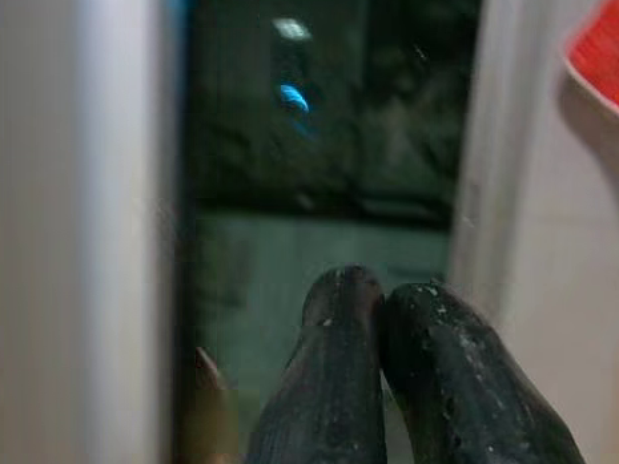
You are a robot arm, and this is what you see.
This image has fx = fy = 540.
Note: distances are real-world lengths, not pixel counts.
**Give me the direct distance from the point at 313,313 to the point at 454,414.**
Approximately 30mm.

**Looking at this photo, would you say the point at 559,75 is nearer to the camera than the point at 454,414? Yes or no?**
no

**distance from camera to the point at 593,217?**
Depth: 890mm.

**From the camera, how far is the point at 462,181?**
Roughly 999mm.

